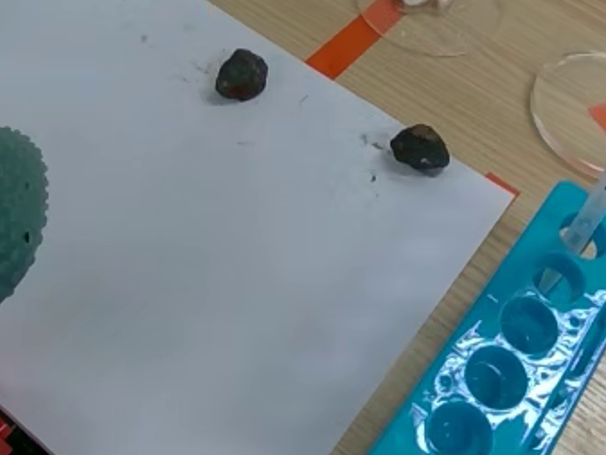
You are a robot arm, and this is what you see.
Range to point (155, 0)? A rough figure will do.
40 cm.
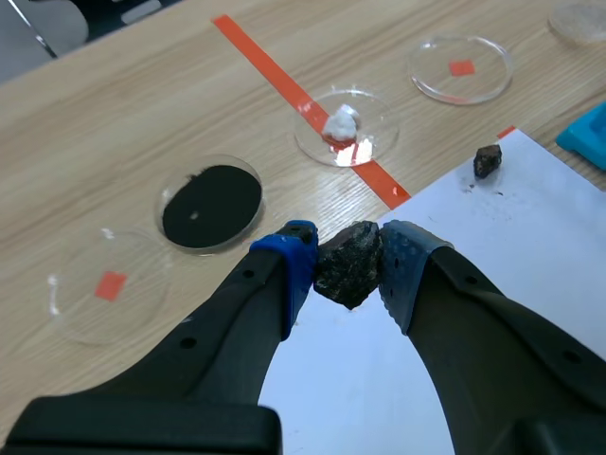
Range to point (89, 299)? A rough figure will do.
27 cm.
